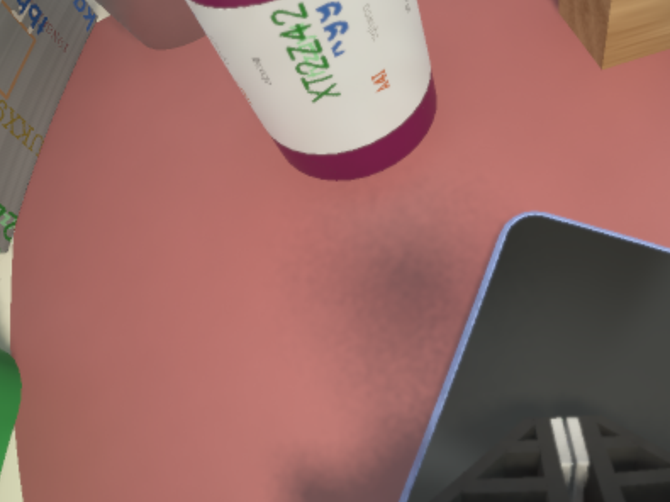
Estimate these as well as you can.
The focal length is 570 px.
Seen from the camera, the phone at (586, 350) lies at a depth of 0.123 m.
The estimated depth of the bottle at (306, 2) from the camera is 0.112 m.
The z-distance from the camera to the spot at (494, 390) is 0.126 m.
